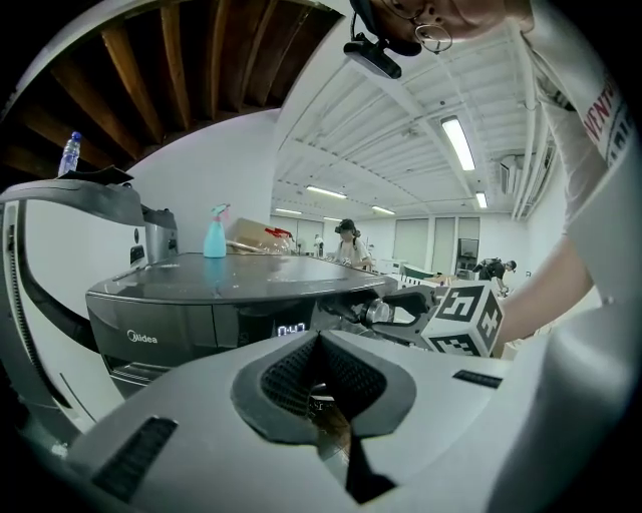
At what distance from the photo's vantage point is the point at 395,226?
188.21 inches

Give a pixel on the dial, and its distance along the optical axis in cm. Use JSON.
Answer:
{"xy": [380, 312], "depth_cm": 27.3}

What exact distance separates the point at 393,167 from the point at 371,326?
136.81 inches

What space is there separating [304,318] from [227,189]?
1.654m

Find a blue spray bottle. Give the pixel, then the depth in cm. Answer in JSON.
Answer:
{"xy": [216, 233], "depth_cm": 47.9}

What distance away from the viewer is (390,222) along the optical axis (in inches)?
190.32

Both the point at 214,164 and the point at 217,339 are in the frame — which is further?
the point at 214,164

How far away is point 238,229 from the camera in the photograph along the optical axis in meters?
1.356

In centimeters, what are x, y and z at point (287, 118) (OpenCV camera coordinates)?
(-35.5, -160.8, 139.4)

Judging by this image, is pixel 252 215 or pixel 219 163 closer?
pixel 219 163

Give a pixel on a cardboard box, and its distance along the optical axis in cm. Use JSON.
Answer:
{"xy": [256, 237], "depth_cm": 142.5}

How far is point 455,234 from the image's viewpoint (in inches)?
148.32

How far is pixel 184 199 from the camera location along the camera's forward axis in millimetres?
1108

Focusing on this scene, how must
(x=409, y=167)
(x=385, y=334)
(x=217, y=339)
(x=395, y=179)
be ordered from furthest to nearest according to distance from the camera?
(x=395, y=179) → (x=409, y=167) → (x=385, y=334) → (x=217, y=339)

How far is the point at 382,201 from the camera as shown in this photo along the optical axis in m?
4.411

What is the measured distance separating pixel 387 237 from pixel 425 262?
1.465 metres

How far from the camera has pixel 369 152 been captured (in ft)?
7.654

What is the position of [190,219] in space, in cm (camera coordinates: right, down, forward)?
(-122.2, -34.6, 118.0)

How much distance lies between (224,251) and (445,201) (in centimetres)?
518.9

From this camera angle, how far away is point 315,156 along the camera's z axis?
8.213 ft
